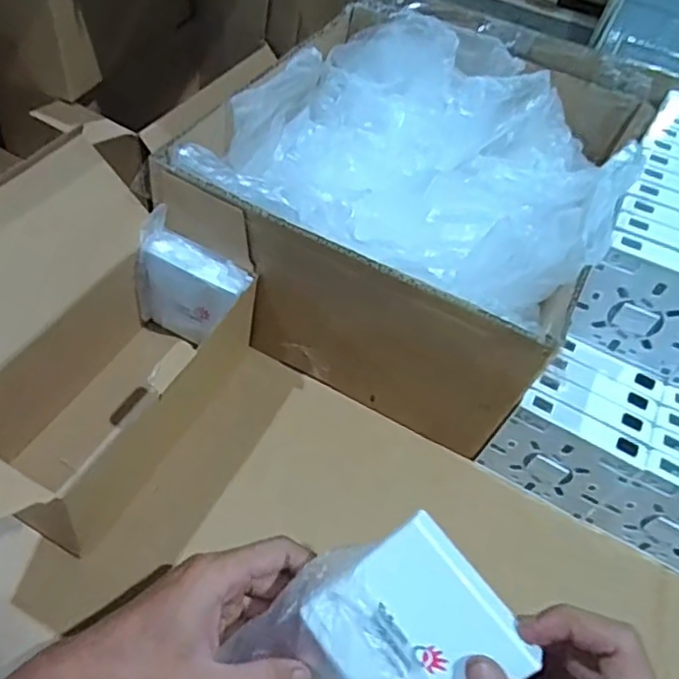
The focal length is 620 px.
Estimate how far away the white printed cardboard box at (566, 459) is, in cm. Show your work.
Endpoints: (494, 435), (641, 512)
Actual size ~ 12.0 cm
Apparent size = sqrt((641 - 494)**2 + (512 - 435)**2) = 166 px
Depth = focal length * actual size / apparent size = 620 * 12.0 / 166 = 44.8 cm
